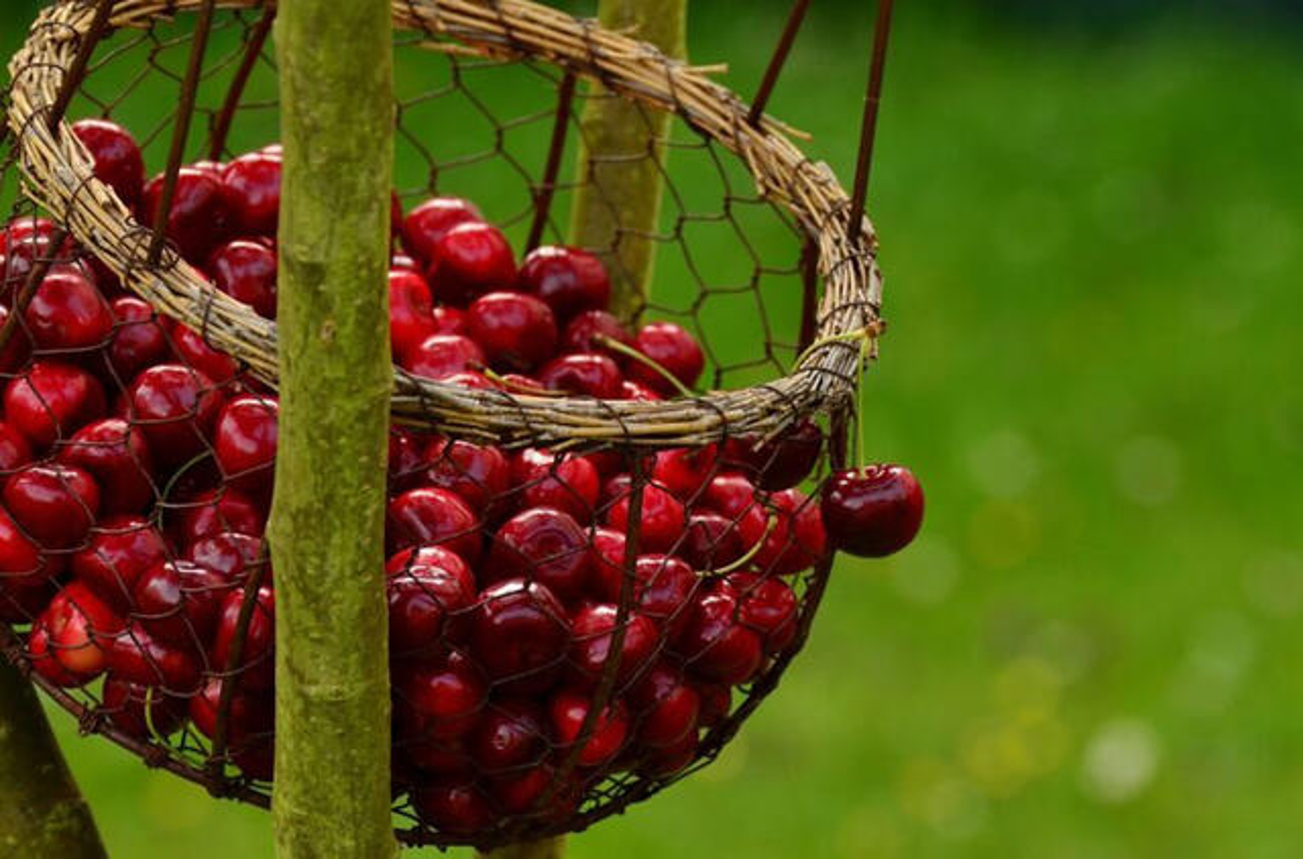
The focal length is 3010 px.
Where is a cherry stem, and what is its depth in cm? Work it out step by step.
Location: (644, 361)
Edge pixels: (595, 334), (695, 393)
Size in the image = √((695 − 595)² + (393 − 334)²) = 116 px
Physical size ≈ 2.9 cm
Depth = focal length × physical size / size in the image = 3010 × 2.9 / 116 = 75.2 cm
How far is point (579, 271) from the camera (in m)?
0.80
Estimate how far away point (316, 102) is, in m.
0.56
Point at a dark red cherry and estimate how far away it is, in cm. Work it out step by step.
Location: (542, 552)
Edge pixels: (493, 540), (587, 562)
Size in the image = √((587 − 493)² + (562 − 540)²) = 97 px
Physical size ≈ 2.1 cm
Depth = focal length × physical size / size in the image = 3010 × 2.1 / 97 = 65.2 cm
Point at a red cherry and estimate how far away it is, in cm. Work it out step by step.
Location: (520, 636)
Edge pixels: (510, 581), (532, 691)
Size in the image = √((532 − 510)² + (691 − 581)²) = 112 px
Physical size ≈ 2.4 cm
Depth = focal length × physical size / size in the image = 3010 × 2.4 / 112 = 64.5 cm
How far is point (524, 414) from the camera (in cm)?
61.2
